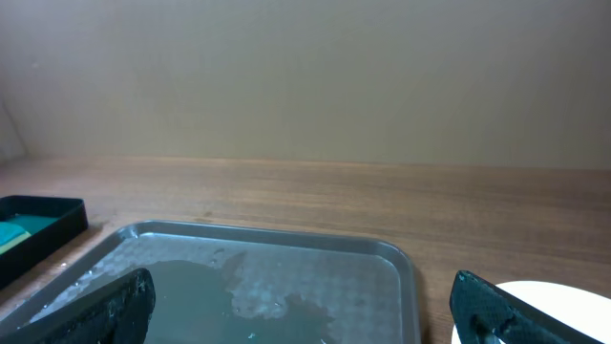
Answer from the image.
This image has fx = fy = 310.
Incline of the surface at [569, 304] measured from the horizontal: 71 degrees
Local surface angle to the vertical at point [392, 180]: 90 degrees
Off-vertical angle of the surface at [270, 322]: 89 degrees
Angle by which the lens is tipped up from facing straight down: 64 degrees
